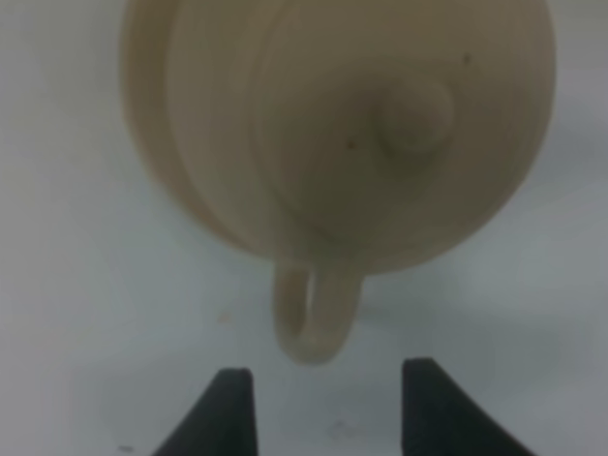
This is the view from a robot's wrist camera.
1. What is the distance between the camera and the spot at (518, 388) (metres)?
about 0.231 meters
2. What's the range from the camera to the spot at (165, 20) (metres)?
about 0.157 meters
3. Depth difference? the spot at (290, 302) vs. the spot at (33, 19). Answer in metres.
about 0.038 meters
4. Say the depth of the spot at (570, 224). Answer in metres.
about 0.215 meters
